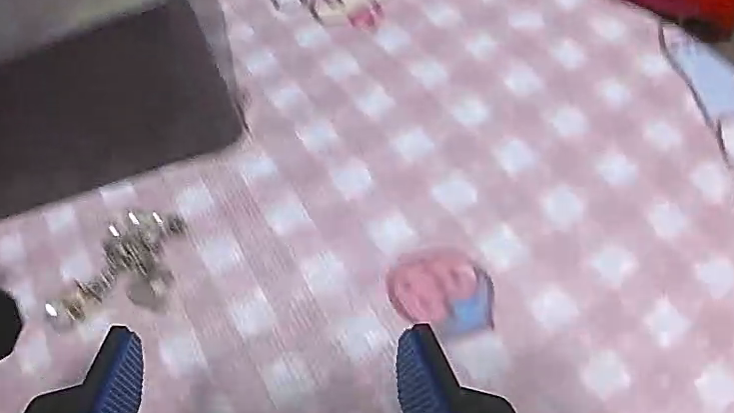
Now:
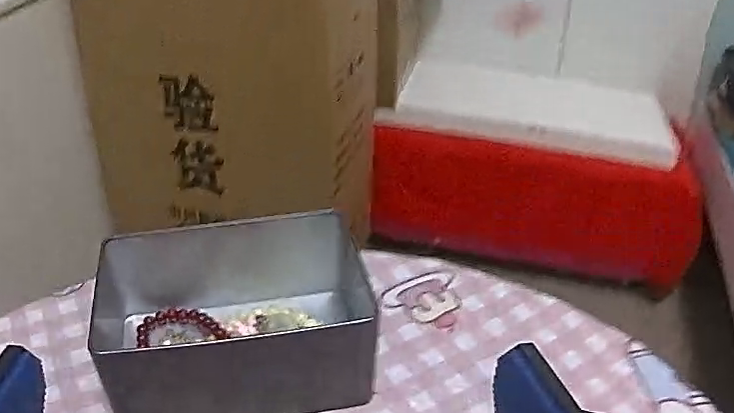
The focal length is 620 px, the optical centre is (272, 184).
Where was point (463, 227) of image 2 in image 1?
out of view
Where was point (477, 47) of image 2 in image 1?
out of view
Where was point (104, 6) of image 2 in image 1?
out of view
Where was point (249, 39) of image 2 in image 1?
out of view
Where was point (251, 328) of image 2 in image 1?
hidden
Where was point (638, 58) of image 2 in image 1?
out of view
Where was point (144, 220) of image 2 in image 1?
hidden
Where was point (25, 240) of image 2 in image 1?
hidden
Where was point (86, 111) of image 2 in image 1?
out of view
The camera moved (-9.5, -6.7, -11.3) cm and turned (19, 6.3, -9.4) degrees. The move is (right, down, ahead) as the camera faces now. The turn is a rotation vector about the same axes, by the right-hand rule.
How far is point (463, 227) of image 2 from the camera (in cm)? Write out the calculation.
Same point in image 1: out of view, so can't triangulate
Depth by eye ≈ 134.8 cm
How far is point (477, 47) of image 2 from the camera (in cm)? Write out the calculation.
Same point in image 1: out of view, so can't triangulate
Depth by eye ≈ 148.4 cm
